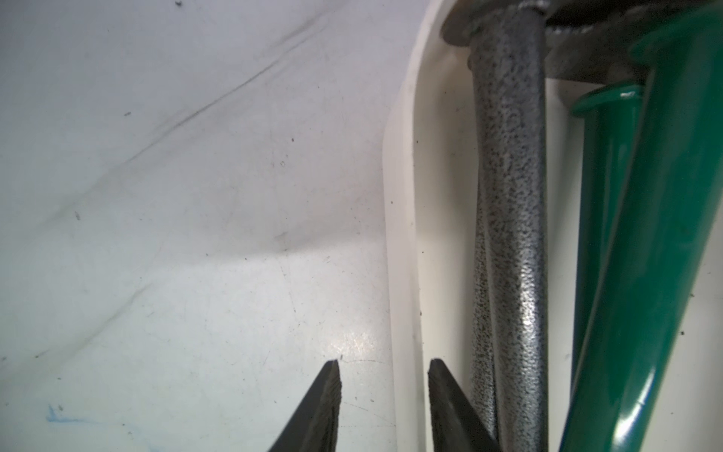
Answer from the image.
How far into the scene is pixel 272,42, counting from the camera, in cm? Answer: Pixel 272,42 sits 11.9 centimeters from the camera.
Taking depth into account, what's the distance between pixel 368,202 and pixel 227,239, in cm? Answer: Pixel 227,239 lies at a distance from pixel 368,202 of about 7.5 centimeters.
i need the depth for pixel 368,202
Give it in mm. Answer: Pixel 368,202 sits 136 millimeters from the camera.
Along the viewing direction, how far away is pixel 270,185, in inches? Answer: Pixel 270,185 lies at roughly 5.1 inches from the camera.
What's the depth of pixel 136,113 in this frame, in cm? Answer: Relative to the camera, pixel 136,113 sits at a depth of 11.6 centimeters.
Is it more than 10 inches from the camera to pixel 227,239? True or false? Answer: false
